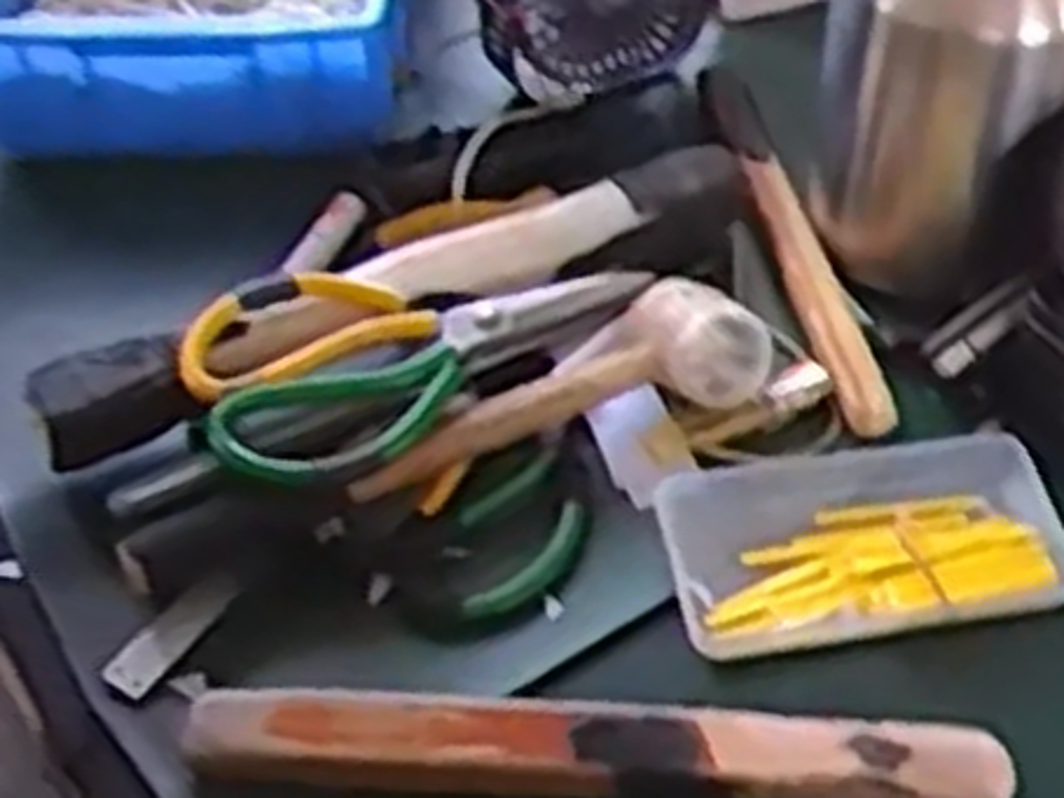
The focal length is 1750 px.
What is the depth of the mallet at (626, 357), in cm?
70.1
